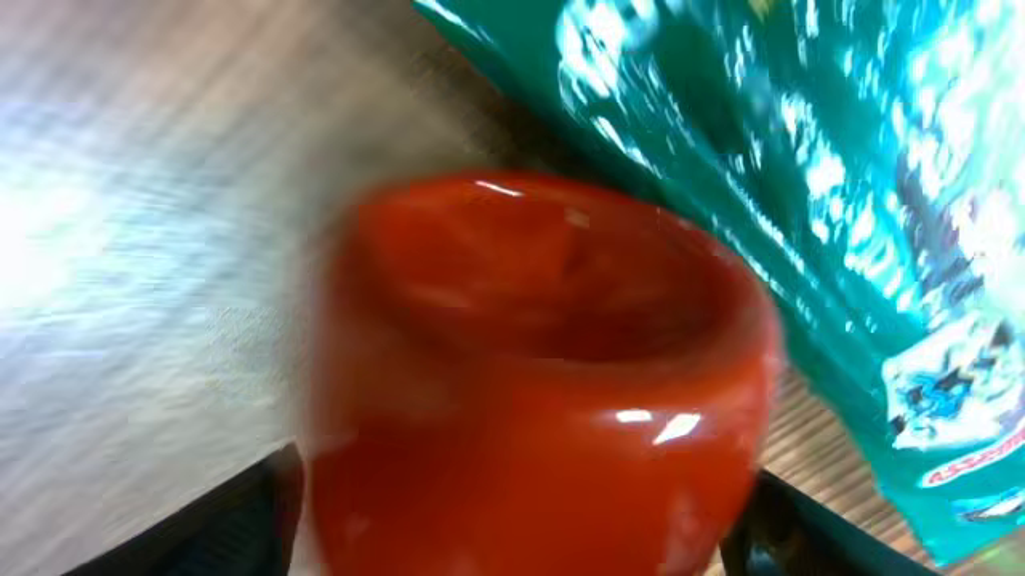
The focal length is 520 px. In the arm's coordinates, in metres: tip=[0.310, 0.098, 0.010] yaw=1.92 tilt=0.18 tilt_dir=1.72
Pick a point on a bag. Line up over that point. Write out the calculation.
Bag: pixel (806, 119)
Going straight down, the gripper lands at: (488, 397)
Error right in the picture: about 0.051 m
Error up in the picture: about 0.060 m
Picture right, in the arm's axes = (cos(yaw), sin(yaw)) = (cos(1.92), sin(1.92)) = (-0.342, 0.940)
Picture up, in the arm's axes = (-sin(yaw), cos(yaw)) = (-0.940, -0.342)
Move = error right * picture right + error up * picture up = 0.051 * (-0.342, 0.940) + 0.060 * (-0.940, -0.342) = (-0.074, 0.027) m
Goal = tip + move = (0.310, 0.098) + (-0.074, 0.027) = (0.236, 0.125) m
Distance to move = sqrt((-0.074)^2 + 0.027^2) = 0.079 m
Lined up already (within 0.02 m)? 0.079 >= 0.02, so no
